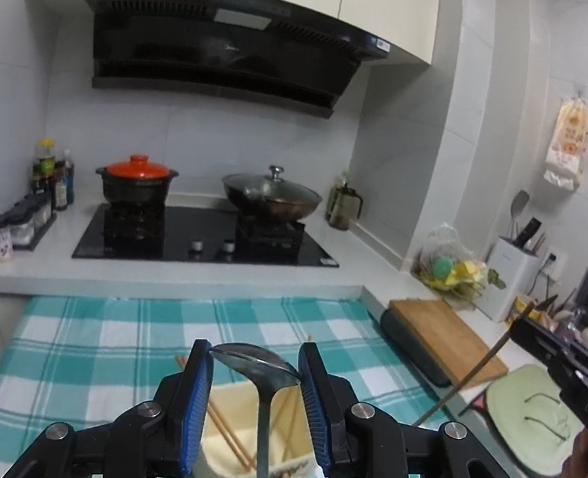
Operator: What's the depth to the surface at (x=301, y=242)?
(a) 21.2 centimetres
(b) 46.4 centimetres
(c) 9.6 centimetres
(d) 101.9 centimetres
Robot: (d) 101.9 centimetres
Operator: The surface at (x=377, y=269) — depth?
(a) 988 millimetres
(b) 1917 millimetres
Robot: (a) 988 millimetres
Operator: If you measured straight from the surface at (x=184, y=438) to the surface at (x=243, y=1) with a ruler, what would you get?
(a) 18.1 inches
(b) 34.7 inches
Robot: (b) 34.7 inches
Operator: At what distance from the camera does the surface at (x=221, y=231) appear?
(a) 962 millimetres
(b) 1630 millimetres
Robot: (a) 962 millimetres
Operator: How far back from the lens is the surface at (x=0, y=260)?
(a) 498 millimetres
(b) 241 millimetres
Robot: (a) 498 millimetres
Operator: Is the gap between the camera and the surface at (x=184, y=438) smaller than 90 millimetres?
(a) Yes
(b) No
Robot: (a) Yes
